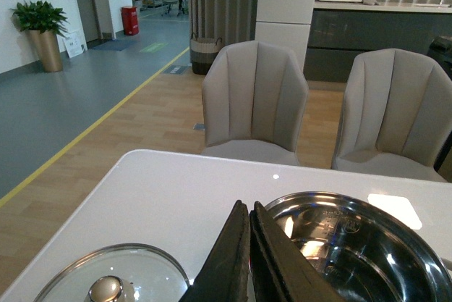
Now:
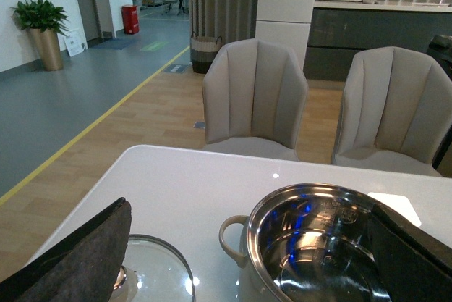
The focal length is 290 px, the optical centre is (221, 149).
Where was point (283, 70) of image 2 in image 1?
[284, 72]
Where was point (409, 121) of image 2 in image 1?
[411, 123]
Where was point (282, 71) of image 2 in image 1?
[282, 73]
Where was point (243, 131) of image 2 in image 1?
[243, 134]
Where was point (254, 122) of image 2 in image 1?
[254, 125]
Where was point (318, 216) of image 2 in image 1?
[320, 225]
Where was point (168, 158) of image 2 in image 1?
[167, 163]
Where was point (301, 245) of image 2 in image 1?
[303, 254]
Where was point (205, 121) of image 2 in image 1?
[205, 123]
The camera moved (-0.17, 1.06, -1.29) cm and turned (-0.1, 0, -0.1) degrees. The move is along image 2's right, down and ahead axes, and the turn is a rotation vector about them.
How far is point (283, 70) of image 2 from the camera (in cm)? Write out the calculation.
Same point in image 1: (284, 72)
Lens distortion: small
Corrected for the turn = (284, 72) rotated by (0.1, 0, 0.1) degrees = (284, 72)
Disparity in y = 72 - 70 = 2 px, too small to triangulate
Depth by eye ~ 133.6 cm
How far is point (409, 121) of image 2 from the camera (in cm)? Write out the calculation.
Same point in image 1: (411, 123)
Lens distortion: small
Corrected for the turn = (411, 123) rotated by (0.1, 0, 0.1) degrees = (411, 123)
Disparity in x = 411 - 409 = 2 px, too small to triangulate
Depth by eye ~ 131.4 cm
